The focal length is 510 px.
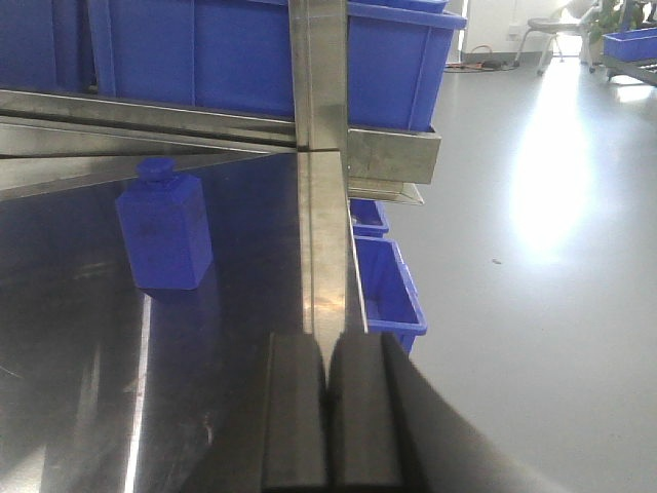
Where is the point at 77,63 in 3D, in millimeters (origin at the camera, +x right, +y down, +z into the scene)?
(-337, -223, 674)

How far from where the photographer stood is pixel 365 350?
103mm

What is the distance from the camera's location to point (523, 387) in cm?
131.1

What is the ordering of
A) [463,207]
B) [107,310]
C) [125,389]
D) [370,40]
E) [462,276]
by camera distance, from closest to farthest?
[125,389] → [107,310] → [370,40] → [462,276] → [463,207]

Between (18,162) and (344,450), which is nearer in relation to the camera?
(344,450)

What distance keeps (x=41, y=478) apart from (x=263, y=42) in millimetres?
521

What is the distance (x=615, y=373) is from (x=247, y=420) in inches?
59.74

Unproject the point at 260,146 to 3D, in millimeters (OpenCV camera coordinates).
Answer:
(-88, -104, 621)

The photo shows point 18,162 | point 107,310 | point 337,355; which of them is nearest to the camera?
point 337,355

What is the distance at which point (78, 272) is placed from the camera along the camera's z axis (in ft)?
1.203

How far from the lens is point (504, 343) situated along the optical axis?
1.458 meters

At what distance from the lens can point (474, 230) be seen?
2.023m

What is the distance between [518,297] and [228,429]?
168.9cm

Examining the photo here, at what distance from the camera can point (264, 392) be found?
90 mm

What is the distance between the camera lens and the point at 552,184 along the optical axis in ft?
7.837

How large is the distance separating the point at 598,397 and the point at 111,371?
131.7cm

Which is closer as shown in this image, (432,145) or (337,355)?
(337,355)

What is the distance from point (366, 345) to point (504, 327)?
1527 millimetres

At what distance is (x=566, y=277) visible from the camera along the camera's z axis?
173.6 cm

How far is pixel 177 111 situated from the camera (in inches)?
24.47

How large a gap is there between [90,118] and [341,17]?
0.324 metres

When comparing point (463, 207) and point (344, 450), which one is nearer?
point (344, 450)

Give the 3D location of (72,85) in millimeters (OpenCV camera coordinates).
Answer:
(-348, -196, 683)
